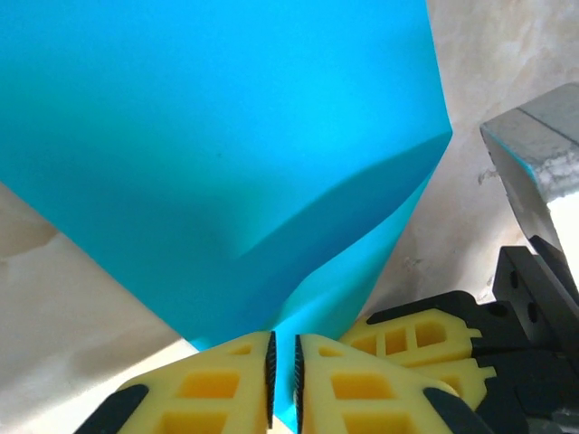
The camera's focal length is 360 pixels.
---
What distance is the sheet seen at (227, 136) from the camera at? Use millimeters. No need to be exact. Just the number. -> 86
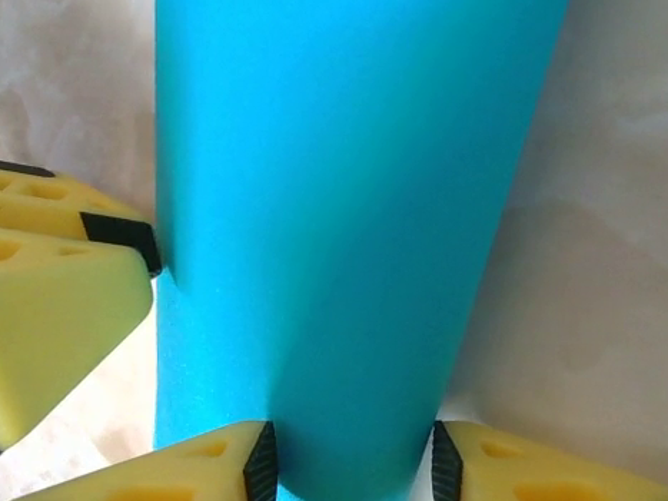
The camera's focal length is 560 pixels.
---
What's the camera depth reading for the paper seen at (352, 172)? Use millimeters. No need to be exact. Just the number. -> 73
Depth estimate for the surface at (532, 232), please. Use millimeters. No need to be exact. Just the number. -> 83
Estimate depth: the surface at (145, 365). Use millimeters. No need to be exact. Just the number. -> 172
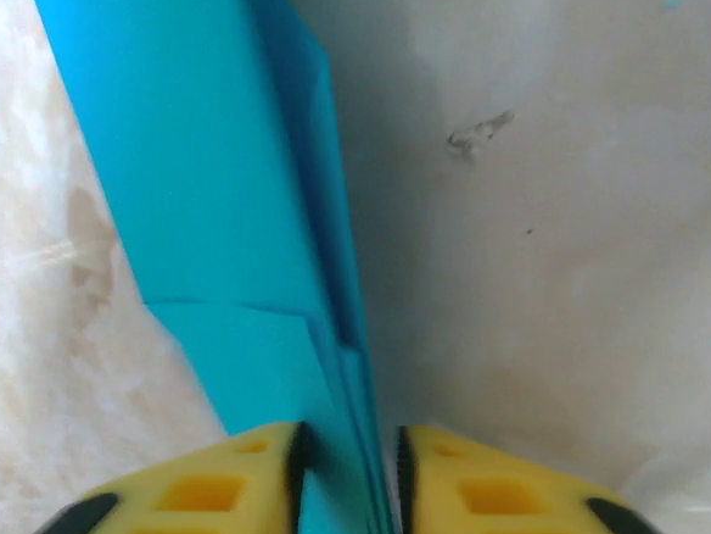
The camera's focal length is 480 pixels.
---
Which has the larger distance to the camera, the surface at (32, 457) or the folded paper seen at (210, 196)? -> surface at (32, 457)
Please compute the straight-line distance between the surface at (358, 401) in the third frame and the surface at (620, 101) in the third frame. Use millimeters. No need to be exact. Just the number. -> 62
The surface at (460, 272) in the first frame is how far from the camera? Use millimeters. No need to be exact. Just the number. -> 173
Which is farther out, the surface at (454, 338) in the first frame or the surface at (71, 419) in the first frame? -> surface at (454, 338) in the first frame
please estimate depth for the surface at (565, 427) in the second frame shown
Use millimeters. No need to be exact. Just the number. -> 88
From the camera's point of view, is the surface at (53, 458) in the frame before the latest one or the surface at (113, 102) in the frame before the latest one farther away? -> surface at (53, 458) in the frame before the latest one
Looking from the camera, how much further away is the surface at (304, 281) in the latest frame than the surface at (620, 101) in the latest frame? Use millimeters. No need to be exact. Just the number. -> 24
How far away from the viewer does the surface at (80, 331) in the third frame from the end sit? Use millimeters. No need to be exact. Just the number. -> 82
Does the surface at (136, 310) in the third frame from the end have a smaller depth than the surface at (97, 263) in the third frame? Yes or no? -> yes
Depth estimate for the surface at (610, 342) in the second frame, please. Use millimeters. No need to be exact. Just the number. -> 80
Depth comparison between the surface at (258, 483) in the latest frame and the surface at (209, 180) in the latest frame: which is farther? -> surface at (209, 180) in the latest frame
